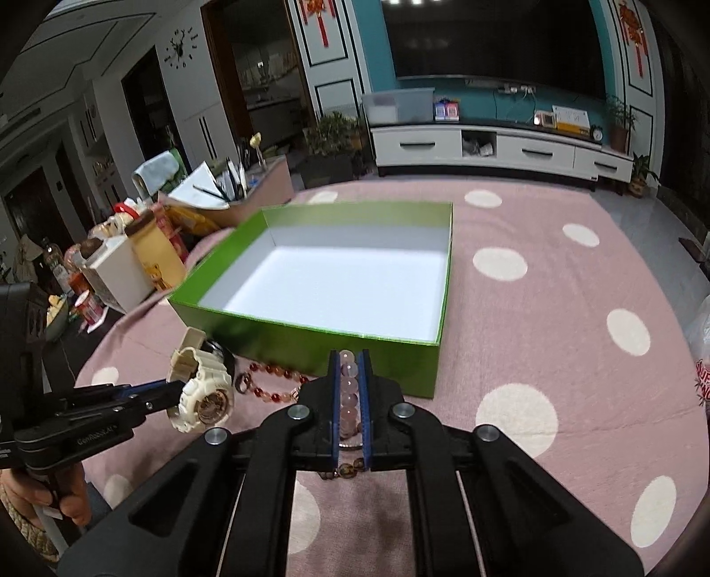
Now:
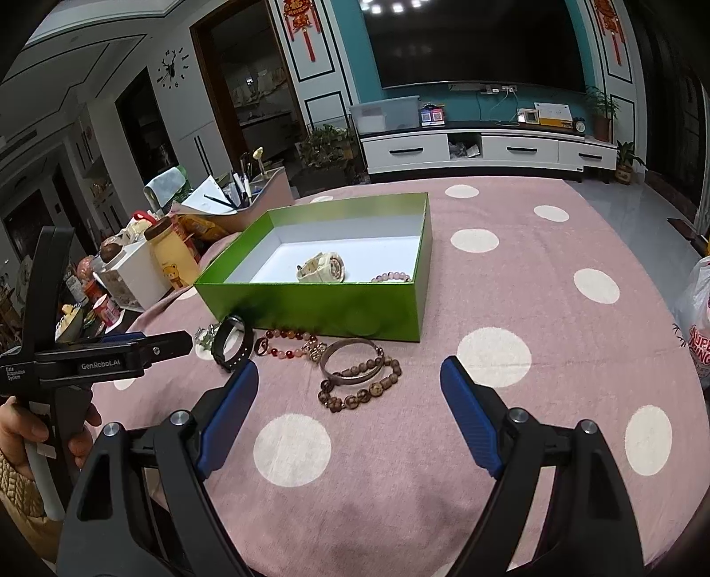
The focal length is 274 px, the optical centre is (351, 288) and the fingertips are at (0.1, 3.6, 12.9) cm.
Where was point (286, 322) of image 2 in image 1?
[274, 355]
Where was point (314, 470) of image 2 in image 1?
[301, 543]
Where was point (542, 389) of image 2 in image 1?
[566, 462]
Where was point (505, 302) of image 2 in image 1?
[534, 350]
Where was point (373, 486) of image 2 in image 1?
[366, 564]
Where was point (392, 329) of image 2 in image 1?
[402, 378]
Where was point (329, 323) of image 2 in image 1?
[325, 364]
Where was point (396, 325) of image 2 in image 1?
[407, 374]
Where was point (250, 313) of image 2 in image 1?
[232, 340]
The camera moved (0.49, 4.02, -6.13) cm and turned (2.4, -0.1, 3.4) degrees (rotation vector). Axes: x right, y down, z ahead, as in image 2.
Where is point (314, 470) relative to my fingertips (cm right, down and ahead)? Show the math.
In image 1: (301, 543)
Lens distortion: too large to triangulate
Estimated depth ≈ 18.0 cm
Right of the camera ≈ -2.9 cm
Down from the camera ≈ 14.4 cm
From the fingertips = (right, down, depth) - fingertips = (-2.9, 14.4, 18.0) - (0.1, 3.6, 12.9) = (-3.0, 10.8, 5.1) cm
Between the fingers? no
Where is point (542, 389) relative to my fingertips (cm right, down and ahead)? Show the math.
In image 1: (566, 462)
Lens distortion: too large to triangulate
Estimated depth ≈ 18.0 cm
Right of the camera ≈ 16.4 cm
Down from the camera ≈ 8.6 cm
From the fingertips = (right, down, depth) - fingertips = (16.4, 8.6, 18.0) - (0.1, 3.6, 12.9) = (16.3, 5.0, 5.1) cm
Between the fingers? no
